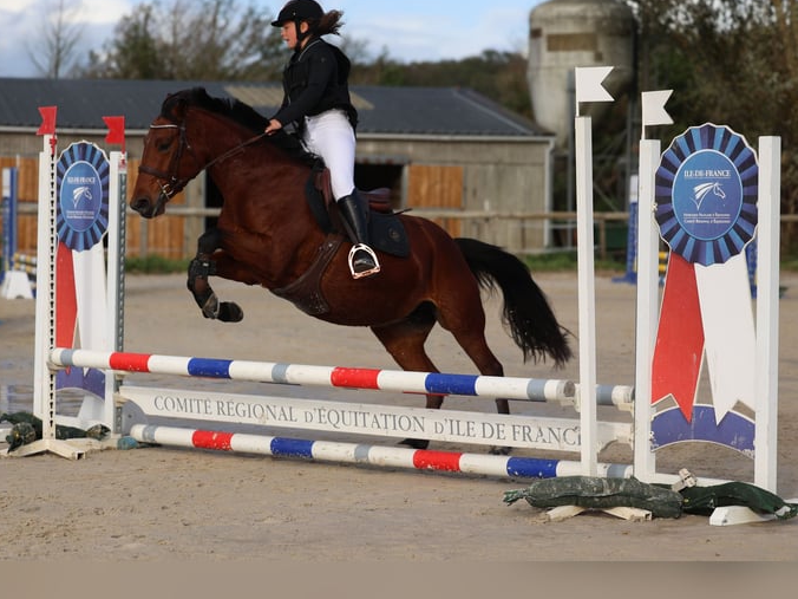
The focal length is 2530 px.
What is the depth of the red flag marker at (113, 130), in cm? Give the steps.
Edges: (120, 115), (121, 151)
Real span across the view ~ 17.2 cm
Span in the image = sqrt((121 - 120)**2 + (151 - 115)**2) = 36 px
Distance = focal length * real span / span in the image = 2530 * 17.2 / 36 = 1208.8 cm
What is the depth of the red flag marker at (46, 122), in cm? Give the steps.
Edges: (47, 105), (46, 135)
Real span across the view ~ 14.1 cm
Span in the image = sqrt((47 - 46)**2 + (135 - 105)**2) = 30 px
Distance = focal length * real span / span in the image = 2530 * 14.1 / 30 = 1189.1 cm
